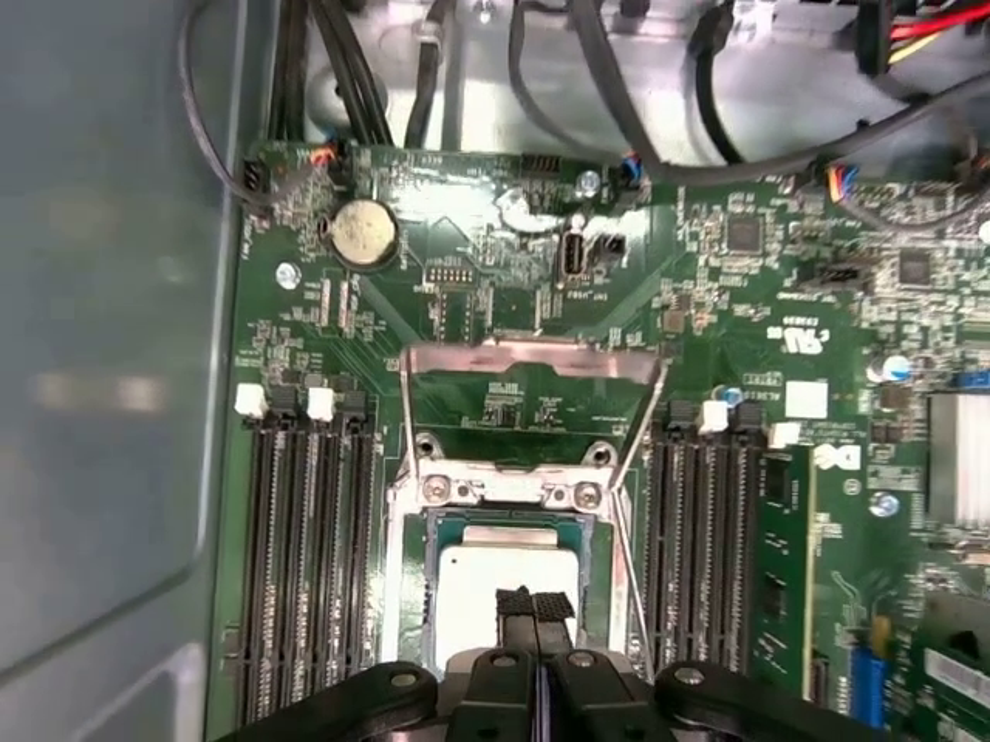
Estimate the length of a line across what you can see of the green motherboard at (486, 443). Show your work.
True span ≈ 22.5 cm
Endpoints: (227, 442), (928, 445)
Span in the image = √((928 − 227)² + (445 − 442)²) = 701 px
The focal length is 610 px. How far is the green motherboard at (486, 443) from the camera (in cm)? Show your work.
Depth = focal length × true span / span in the image = 610 × 22.5 / 701 = 19.6 cm
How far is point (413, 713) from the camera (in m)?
0.10
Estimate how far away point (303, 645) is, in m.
0.19
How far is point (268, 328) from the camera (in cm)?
19.4
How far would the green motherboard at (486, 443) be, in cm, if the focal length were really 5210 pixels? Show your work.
Depth = focal length × true span / span in the image = 5210 × 22.5 / 701 = 167.2 cm
